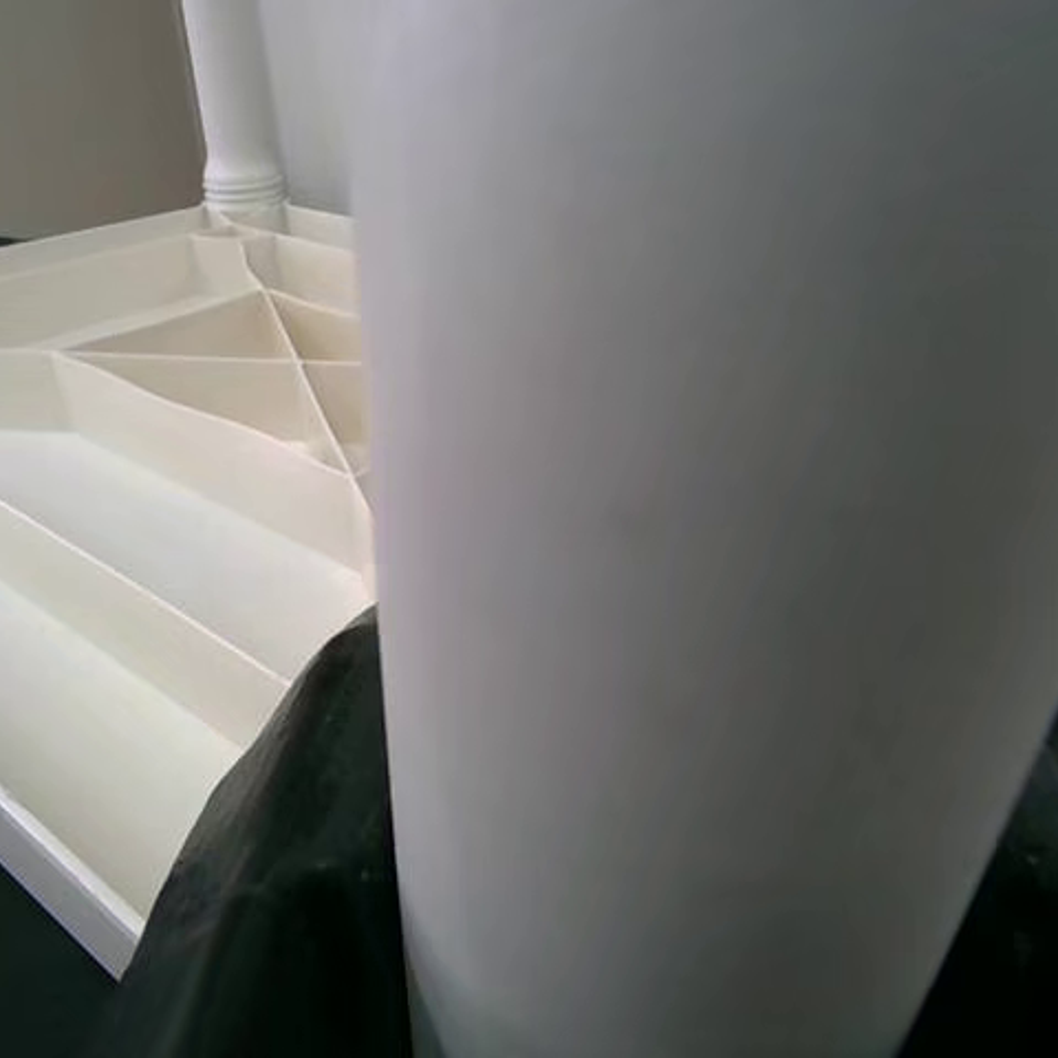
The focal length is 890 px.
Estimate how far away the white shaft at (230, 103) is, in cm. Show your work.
Actual span: about 3.9 cm
Edge pixels: (199, 108), (269, 99)
Apparent span = sqrt((269 - 199)^2 + (108 - 99)^2) = 71 px
Depth = focal length * actual span / apparent span = 890 * 3.9 / 71 = 48.9 cm
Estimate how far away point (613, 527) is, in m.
0.051
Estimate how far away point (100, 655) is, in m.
0.205
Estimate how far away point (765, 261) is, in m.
0.043
